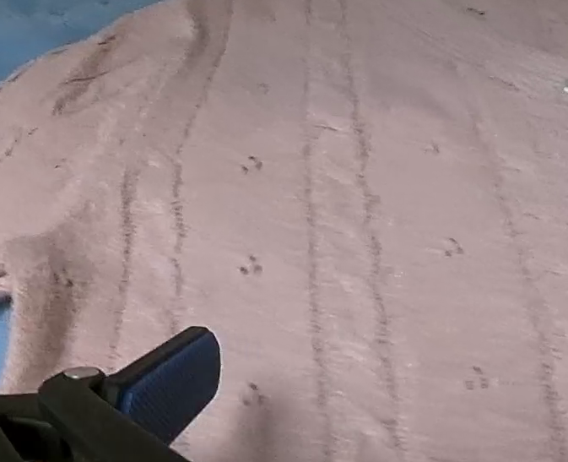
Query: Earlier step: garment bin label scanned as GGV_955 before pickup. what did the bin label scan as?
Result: GGV_955
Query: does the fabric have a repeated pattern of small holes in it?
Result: Yes, small clusters of holes repeat between the vertical lines.
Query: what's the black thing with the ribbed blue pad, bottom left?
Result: a gripper finger
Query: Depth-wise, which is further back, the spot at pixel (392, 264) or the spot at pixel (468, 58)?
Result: The spot at pixel (468, 58)
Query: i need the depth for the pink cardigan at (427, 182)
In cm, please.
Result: 23.2 cm
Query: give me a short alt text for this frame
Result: A robot gripper finger hovers over a pale pink knit fabric lying on a blue surface.
